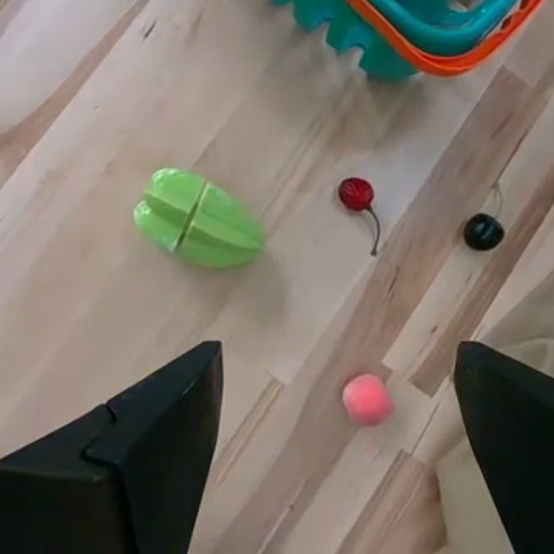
In this photo, the way the dark ball seen at column 482, row 230 must go, left or right, to reach the pink ball seen at column 366, row 401 is left.
To reach the dark ball seen at column 482, row 230, the red cherry seen at column 355, row 195 would have to move horizontally in the image, toward the right.
Toward the dark ball seen at column 482, row 230, the pink ball seen at column 366, row 401 must move in the image in this vertical direction: up.
the on-screen vertical direction for getting the red cherry seen at column 355, row 195 to the pink ball seen at column 366, row 401 is down
